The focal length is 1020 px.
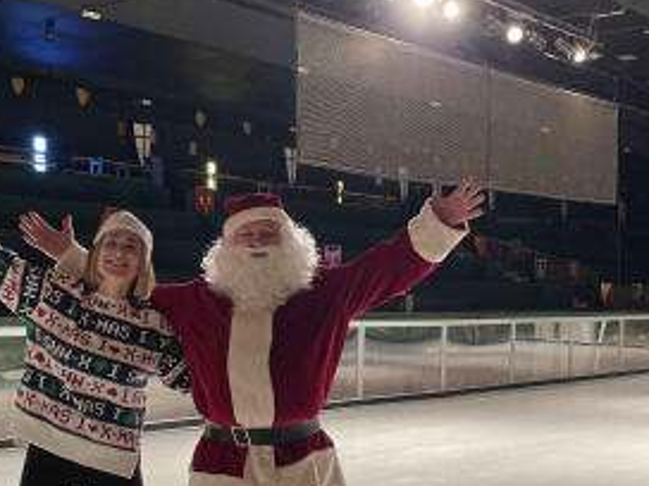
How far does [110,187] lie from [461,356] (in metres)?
5.83

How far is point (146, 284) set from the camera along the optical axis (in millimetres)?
2034

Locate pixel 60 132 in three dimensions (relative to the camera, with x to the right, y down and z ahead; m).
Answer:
(-4.18, -1.73, 16.57)

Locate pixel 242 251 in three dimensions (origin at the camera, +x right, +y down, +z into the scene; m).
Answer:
(-0.16, 0.02, 1.97)

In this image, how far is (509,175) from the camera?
10834 millimetres

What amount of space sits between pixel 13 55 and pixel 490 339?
8.23 meters

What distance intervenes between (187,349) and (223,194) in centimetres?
1475

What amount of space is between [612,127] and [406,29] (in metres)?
2.96

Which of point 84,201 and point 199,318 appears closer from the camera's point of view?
point 199,318

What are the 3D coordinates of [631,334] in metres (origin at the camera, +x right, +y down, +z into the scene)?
(3.63, 1.09, 12.03)

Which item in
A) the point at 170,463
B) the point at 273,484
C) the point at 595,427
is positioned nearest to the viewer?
the point at 273,484

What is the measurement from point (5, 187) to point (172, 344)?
10.5 metres

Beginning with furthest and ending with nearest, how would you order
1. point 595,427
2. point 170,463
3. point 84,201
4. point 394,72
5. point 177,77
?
point 177,77 > point 84,201 > point 394,72 > point 595,427 > point 170,463

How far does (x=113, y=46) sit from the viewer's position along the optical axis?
42.9ft

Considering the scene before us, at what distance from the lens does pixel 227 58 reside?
13149 millimetres

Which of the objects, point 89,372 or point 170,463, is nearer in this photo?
point 89,372

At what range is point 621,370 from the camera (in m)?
11.8

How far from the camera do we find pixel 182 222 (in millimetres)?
12525

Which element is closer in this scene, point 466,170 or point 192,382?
point 192,382

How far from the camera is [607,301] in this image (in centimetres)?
1782

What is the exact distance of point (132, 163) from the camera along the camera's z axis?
1660cm

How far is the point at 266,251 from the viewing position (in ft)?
6.43

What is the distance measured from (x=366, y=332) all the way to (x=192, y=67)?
22.1 ft
